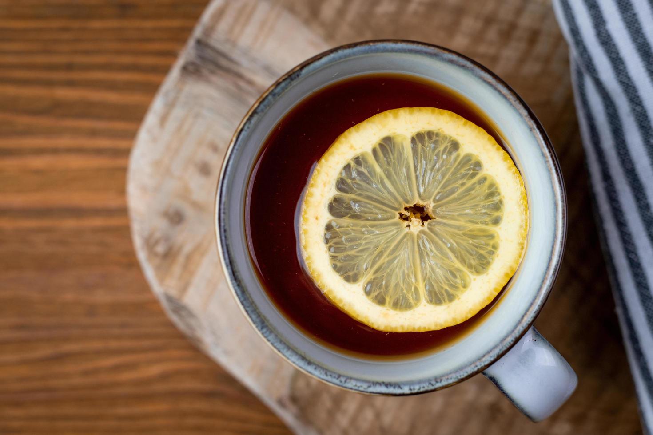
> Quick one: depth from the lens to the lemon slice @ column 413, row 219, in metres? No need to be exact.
0.22 metres
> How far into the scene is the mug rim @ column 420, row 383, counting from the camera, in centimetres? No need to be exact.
19 centimetres
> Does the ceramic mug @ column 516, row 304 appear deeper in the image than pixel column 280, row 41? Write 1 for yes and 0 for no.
0
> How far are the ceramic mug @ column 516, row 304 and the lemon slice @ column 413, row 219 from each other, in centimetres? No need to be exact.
4 centimetres
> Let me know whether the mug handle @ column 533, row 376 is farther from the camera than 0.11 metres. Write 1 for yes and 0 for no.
1
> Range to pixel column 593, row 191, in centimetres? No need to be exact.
24 centimetres
